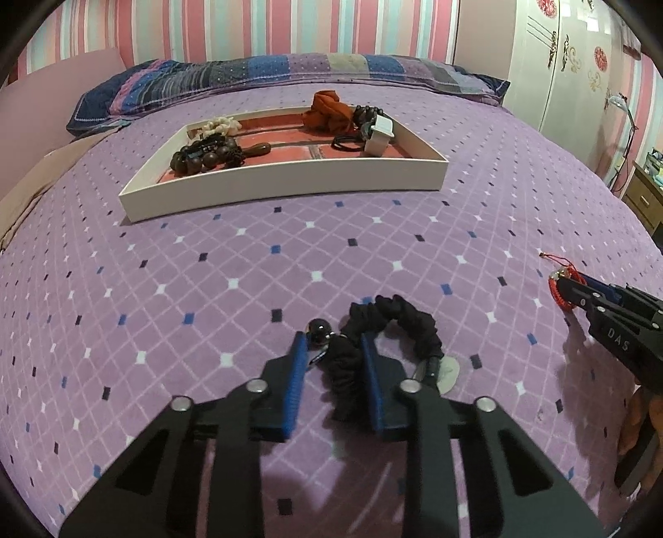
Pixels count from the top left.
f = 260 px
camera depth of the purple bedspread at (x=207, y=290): 14.6 centimetres
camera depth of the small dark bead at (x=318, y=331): 12.2 centimetres
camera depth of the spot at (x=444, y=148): 34.0 centimetres
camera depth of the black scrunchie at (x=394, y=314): 12.1 centimetres
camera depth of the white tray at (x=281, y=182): 20.8 centimetres
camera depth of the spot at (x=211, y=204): 20.8 centimetres
